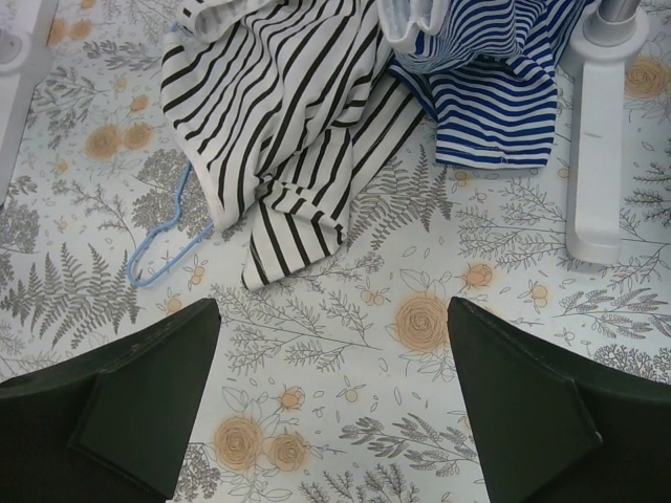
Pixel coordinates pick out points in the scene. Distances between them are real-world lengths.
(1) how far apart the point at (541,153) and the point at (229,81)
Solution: ~285 millimeters.
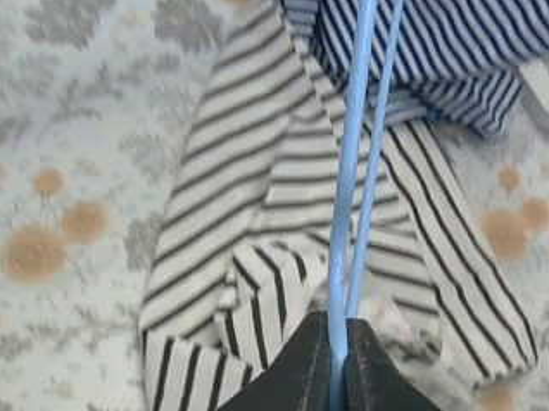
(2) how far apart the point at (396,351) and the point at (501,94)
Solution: ~262 millimeters.
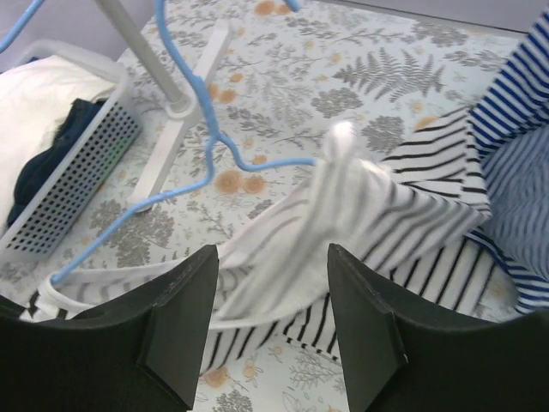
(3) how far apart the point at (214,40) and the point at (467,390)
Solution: ~649 millimeters.
